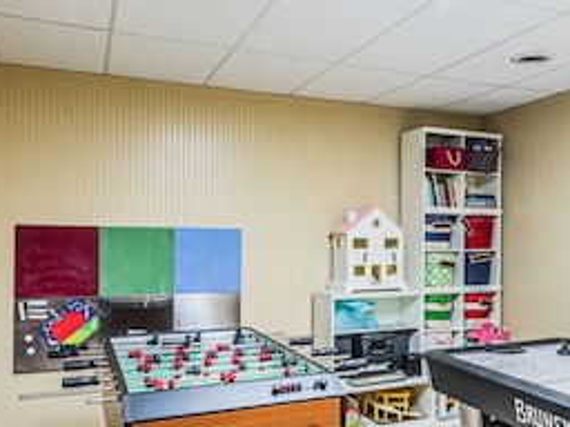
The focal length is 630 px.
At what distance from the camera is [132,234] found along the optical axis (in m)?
4.19

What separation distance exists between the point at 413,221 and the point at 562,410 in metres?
2.52

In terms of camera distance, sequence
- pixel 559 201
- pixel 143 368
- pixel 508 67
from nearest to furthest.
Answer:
pixel 143 368, pixel 508 67, pixel 559 201

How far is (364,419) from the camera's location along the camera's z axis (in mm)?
4376

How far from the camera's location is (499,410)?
2.59 m

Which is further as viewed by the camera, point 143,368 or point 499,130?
point 499,130

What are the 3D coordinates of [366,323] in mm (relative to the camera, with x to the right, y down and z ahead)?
(604, 781, 4499)

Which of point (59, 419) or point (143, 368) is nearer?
point (143, 368)

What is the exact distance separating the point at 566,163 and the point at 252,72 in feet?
7.13

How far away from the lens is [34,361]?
402 cm

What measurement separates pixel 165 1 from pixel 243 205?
1.91 metres

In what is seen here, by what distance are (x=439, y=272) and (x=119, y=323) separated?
2246 millimetres

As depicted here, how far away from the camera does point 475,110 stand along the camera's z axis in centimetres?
479

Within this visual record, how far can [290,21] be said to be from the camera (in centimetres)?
289

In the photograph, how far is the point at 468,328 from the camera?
4735 mm

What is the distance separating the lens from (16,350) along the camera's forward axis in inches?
158

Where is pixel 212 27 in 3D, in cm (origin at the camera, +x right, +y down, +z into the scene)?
(-32, -89, 305)

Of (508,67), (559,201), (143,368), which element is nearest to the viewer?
(143,368)

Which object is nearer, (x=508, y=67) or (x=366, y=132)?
(x=508, y=67)

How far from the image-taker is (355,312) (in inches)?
176

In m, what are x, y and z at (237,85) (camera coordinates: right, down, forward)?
(-0.29, -0.85, 4.24)

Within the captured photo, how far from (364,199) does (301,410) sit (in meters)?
2.72

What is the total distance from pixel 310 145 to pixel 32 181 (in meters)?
1.79
